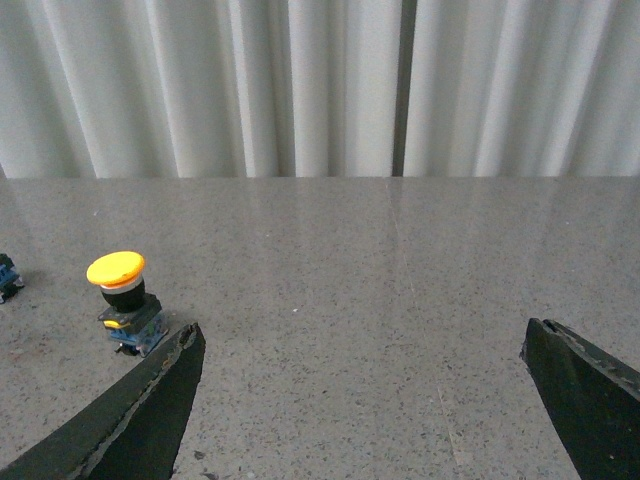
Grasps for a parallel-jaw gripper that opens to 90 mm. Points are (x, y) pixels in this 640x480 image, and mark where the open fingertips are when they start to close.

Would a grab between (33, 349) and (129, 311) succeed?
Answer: No

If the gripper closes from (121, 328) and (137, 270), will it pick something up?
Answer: Yes

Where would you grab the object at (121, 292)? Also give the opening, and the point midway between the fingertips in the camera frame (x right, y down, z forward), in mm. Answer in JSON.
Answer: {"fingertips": [[81, 311], [166, 285]], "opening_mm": 61, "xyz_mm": [-148, 41, 301]}

